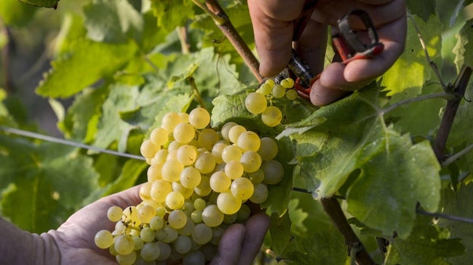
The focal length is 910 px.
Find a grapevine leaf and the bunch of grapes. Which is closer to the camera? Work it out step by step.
Grapevine leaf: pixel (374, 163), depth ≈ 61.3 cm
Bunch of grapes: pixel (267, 97), depth ≈ 69.3 cm
Depths: 61.3 < 69.3
Answer: grapevine leaf
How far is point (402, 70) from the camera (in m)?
0.794
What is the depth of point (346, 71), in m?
0.615
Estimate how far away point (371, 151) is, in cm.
61.9
